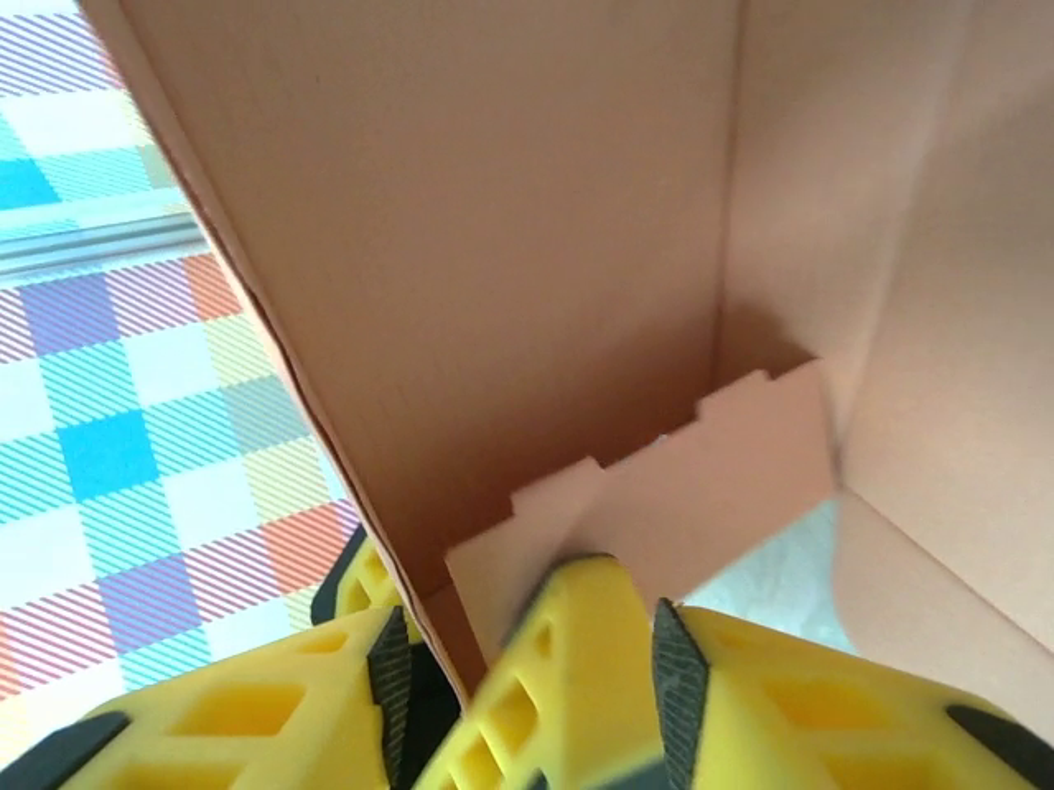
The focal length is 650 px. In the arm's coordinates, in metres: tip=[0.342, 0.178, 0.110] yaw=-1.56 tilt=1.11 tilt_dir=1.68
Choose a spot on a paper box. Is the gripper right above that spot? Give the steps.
Paper box: pixel (514, 226)
Going straight down, the gripper lands at: (978, 446)
Offset right in the image ≈ -0.047 m
Offset up in the image ≈ 0.046 m
Image right, in the arm's axes = (cos(yaw), sin(yaw)) = (cos(-1.56), sin(-1.56)) = (0.011, -1.000)
Image up, in the arm's axes = (-sin(yaw), cos(yaw)) = (1.000, 0.011)
Move = offset right × image right + offset up × image up = -0.047 × (0.011, -1.000) + 0.046 × (1.000, 0.011) = (0.045, 0.048) m
Target = tip + move = (0.342, 0.178) + (0.045, 0.048) = (0.387, 0.226) m
Distance to move = √(0.045² + 0.048²) = 0.066 m
Lined up (within 0.02 m)? 0.066 ≥ 0.02, so no
